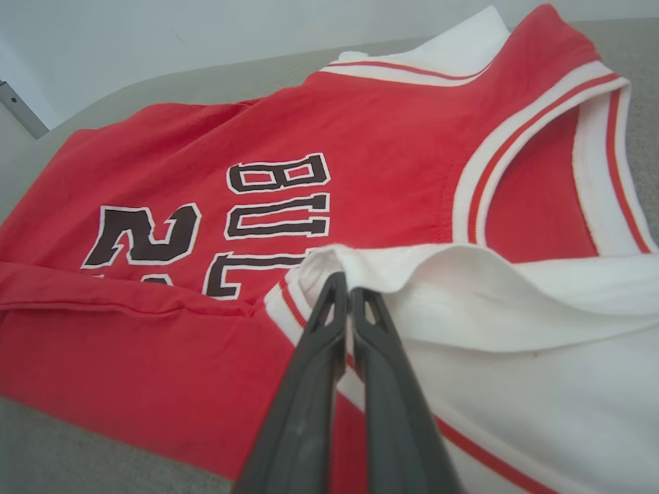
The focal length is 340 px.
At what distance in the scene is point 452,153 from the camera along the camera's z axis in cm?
14.3

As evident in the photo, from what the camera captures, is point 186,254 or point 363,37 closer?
point 186,254

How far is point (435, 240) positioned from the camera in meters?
0.125

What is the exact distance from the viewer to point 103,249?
0.198m

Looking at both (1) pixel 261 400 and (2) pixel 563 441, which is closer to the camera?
(2) pixel 563 441

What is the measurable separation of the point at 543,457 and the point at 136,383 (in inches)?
5.74

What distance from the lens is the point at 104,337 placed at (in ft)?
0.531

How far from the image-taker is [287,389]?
0.065 meters

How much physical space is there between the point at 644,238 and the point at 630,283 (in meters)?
0.025

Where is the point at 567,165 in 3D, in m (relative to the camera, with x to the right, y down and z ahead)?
(0.101, -0.035, 0.134)

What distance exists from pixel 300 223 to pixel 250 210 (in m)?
0.033

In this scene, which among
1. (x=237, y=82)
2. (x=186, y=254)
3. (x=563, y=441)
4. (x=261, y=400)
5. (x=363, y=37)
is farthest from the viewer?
(x=363, y=37)

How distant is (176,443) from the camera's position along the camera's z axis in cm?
12.3

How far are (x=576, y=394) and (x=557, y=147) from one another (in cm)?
10.6

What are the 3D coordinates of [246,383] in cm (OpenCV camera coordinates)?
(-3.0, 4.9, 12.5)

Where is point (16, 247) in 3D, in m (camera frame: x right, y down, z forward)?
(-0.197, 0.000, 0.223)

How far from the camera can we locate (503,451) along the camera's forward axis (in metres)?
0.088

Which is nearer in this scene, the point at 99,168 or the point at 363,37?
the point at 99,168

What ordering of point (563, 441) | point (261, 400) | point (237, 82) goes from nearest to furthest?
1. point (563, 441)
2. point (261, 400)
3. point (237, 82)

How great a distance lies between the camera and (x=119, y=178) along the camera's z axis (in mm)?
232

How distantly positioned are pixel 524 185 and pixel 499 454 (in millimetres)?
102

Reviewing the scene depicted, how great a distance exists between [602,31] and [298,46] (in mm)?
436

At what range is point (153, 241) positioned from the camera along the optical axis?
7.32 inches
